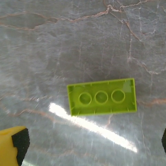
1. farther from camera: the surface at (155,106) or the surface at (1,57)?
surface at (1,57)
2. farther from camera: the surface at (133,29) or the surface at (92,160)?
surface at (92,160)
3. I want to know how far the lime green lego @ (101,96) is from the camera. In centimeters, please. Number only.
13.2
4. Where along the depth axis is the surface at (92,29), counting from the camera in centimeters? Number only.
13.5
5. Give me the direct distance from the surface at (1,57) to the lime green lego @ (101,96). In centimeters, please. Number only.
11.9
